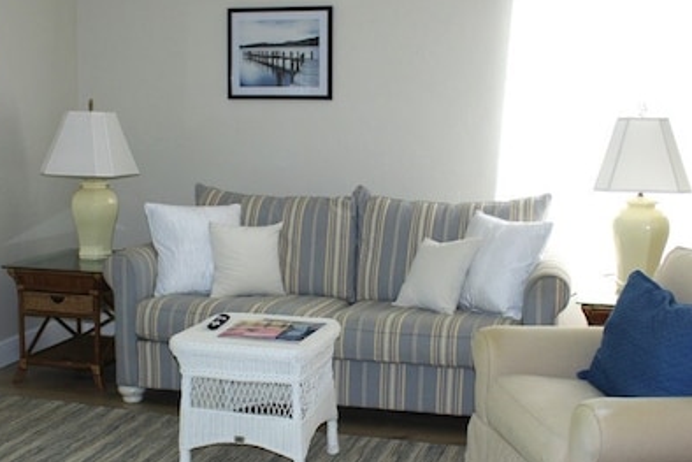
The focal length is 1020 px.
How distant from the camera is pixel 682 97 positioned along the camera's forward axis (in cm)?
481

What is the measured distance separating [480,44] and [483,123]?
0.39 m

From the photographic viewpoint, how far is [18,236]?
5.26 meters

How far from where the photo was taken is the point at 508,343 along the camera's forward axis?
3364 millimetres

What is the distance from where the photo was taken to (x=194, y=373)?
11.8ft

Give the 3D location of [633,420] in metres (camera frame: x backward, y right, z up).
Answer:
(-2.65, 0.74, -0.49)

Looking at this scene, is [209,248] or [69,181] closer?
[209,248]

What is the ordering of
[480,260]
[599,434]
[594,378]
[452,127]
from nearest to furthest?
[599,434] → [594,378] → [480,260] → [452,127]

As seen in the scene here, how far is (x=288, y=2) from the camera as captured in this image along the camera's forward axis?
209 inches

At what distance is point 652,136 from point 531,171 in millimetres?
782

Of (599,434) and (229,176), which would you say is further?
(229,176)

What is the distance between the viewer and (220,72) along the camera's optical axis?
216 inches

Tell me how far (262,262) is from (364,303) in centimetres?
50

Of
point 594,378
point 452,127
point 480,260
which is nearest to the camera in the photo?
point 594,378

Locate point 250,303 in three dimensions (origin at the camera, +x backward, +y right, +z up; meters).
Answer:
(-4.44, -0.42, -0.31)

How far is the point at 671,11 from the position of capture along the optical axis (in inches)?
189

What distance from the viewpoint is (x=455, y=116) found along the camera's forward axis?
16.8 ft

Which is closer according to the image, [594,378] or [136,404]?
[594,378]

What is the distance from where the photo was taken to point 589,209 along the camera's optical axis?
4.95 m

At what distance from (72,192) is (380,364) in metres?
2.36

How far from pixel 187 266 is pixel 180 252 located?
0.24 feet

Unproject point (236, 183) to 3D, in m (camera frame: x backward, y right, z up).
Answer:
(-5.52, -0.59, 0.26)

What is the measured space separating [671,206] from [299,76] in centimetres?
198
